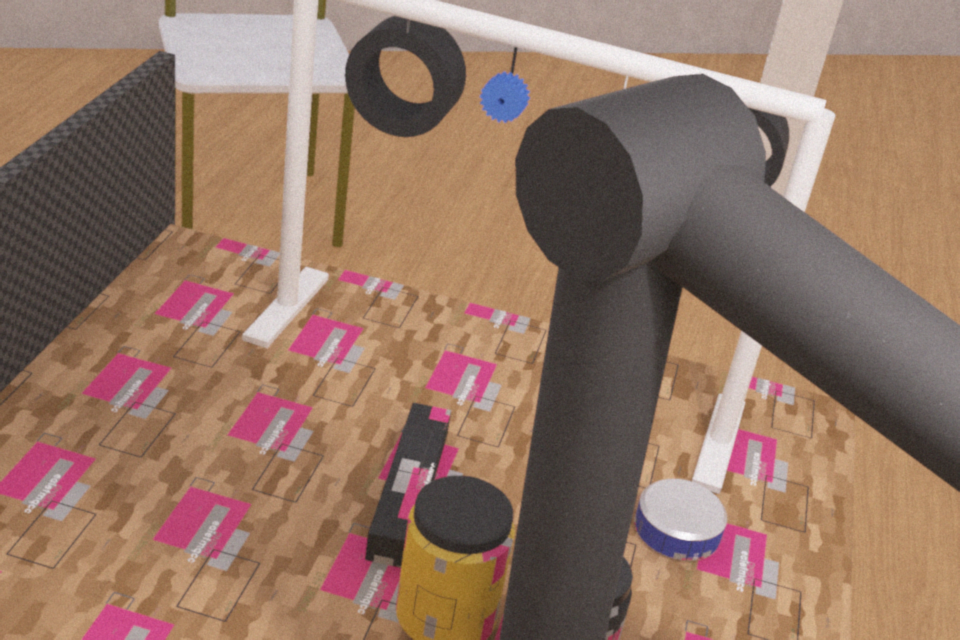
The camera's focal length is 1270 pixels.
the can near (680, 519) to the jar near (455, 560) dist = 28.3 centimeters
measured depth of the box near (407, 481) = 119.2 centimeters
dist the box near (407, 481) to the spot at pixel (220, 583) = 19.7 centimeters
the jar near (455, 560) or the can near (680, 519) farther away = The can
